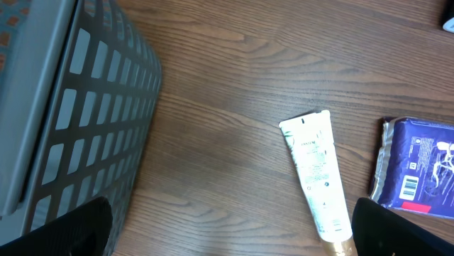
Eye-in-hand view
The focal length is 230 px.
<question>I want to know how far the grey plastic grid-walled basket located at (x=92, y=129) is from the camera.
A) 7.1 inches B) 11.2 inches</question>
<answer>A</answer>
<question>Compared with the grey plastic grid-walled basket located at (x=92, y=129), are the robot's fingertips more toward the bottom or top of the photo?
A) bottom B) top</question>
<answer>A</answer>
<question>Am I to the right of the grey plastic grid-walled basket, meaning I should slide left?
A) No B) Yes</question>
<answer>B</answer>
